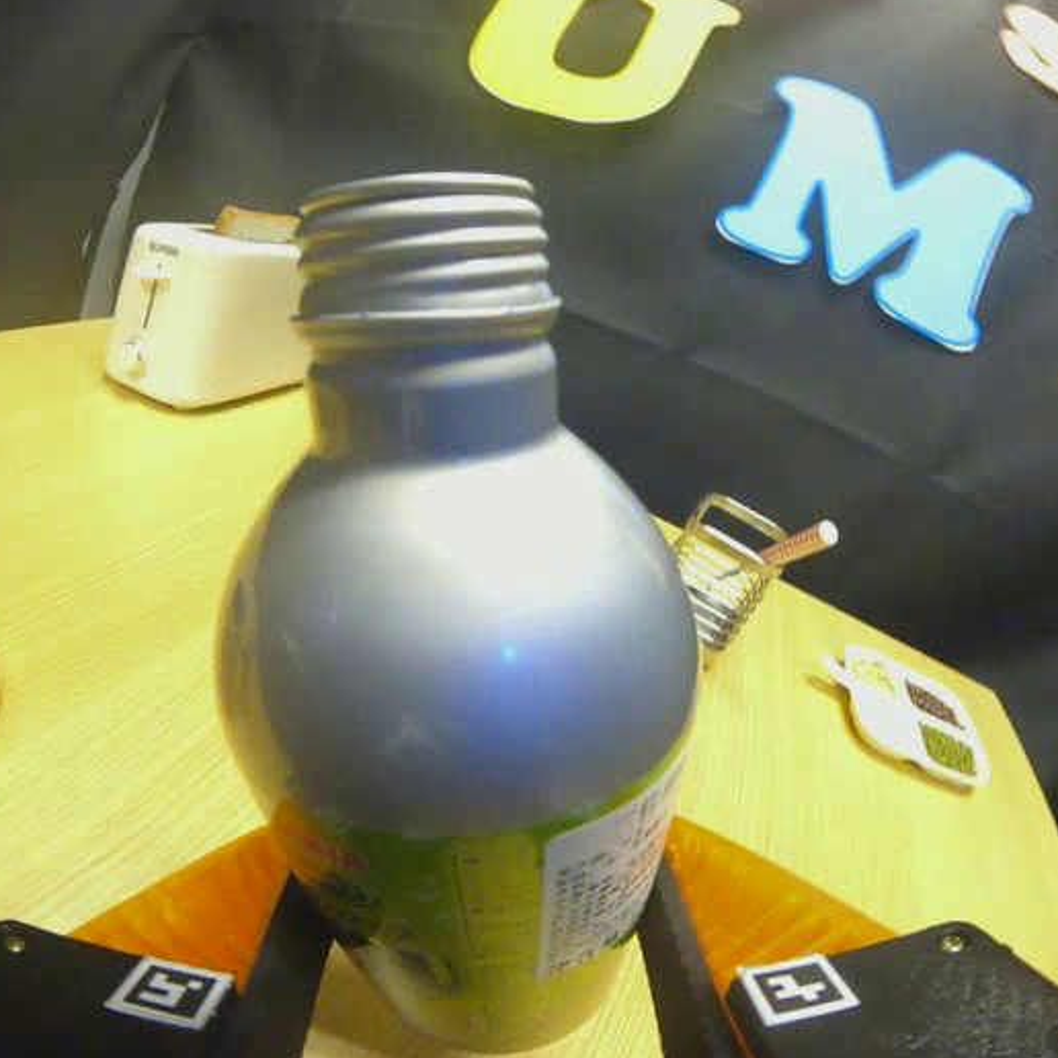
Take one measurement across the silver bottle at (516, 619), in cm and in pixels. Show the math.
Physical span ≈ 5.7 cm
Edges: (236, 561), (696, 657)
Span in pixels = √((696 - 236)² + (657 - 561)²) = 470 px
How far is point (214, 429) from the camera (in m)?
0.554
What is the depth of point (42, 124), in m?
0.648
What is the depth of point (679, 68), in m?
0.583
